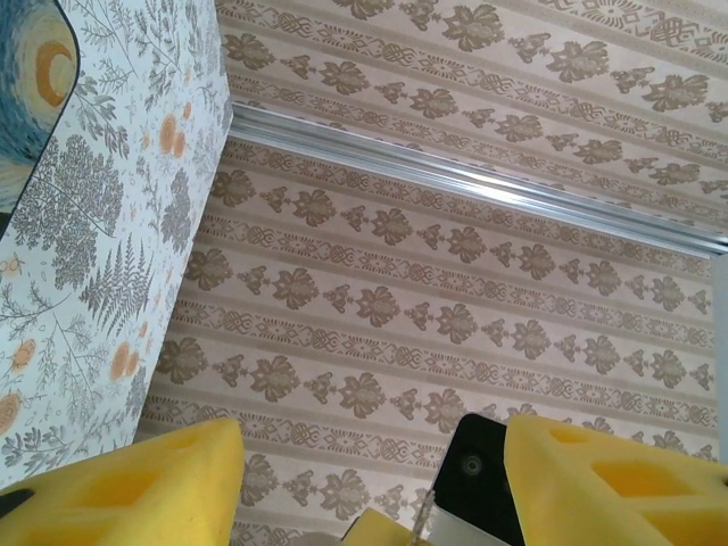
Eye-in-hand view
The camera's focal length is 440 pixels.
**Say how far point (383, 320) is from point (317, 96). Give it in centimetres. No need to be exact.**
36

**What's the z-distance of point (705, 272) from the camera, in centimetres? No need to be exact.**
86

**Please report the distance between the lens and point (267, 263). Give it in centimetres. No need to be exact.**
70

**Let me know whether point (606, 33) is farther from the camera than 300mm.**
Yes

